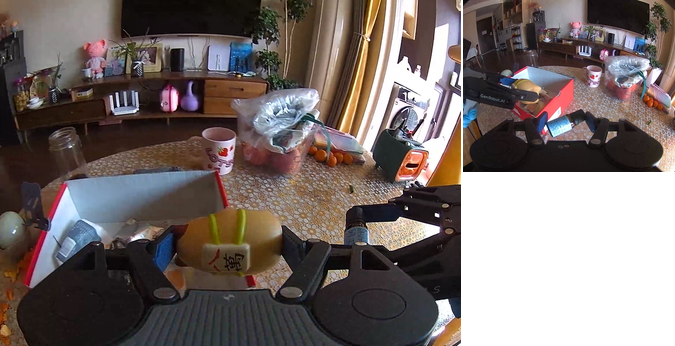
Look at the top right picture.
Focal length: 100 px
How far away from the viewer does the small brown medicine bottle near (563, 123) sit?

about 4.7 inches

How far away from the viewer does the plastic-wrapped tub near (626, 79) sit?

about 15.1 inches

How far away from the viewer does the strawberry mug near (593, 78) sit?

about 18.5 inches

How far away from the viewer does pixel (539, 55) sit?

about 93.0 inches

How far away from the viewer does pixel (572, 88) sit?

about 15.3 inches

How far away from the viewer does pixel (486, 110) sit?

about 14.4 inches

